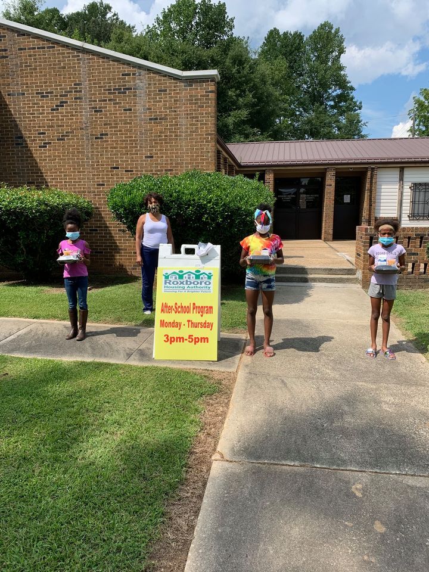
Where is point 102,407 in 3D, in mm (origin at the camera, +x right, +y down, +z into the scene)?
(-900, 972, 3359)

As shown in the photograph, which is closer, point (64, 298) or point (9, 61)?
point (64, 298)

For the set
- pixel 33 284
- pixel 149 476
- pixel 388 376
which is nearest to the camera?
pixel 149 476

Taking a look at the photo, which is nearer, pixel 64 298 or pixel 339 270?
pixel 64 298

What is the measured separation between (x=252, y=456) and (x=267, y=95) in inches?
1320

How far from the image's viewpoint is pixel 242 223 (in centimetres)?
694

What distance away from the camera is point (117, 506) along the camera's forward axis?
226 centimetres

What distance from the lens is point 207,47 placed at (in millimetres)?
35188

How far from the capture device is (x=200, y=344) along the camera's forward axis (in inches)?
177

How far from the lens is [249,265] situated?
14.7ft

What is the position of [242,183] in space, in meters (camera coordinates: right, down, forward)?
(0.52, -1.89, 7.73)

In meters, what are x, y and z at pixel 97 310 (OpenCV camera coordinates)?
(-1.78, 0.38, 6.36)

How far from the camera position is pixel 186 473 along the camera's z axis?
2.59m

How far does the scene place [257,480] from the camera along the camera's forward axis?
255 cm

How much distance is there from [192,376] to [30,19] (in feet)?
134

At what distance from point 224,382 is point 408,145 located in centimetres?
1767

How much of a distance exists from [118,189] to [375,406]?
5880 mm

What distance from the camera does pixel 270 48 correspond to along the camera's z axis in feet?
151

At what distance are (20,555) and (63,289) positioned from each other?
21.6 feet

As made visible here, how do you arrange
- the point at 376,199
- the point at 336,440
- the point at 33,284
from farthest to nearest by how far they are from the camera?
the point at 376,199 → the point at 33,284 → the point at 336,440

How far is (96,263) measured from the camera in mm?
9766

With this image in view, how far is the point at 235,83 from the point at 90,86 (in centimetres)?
2439

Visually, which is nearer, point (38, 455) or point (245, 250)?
point (38, 455)
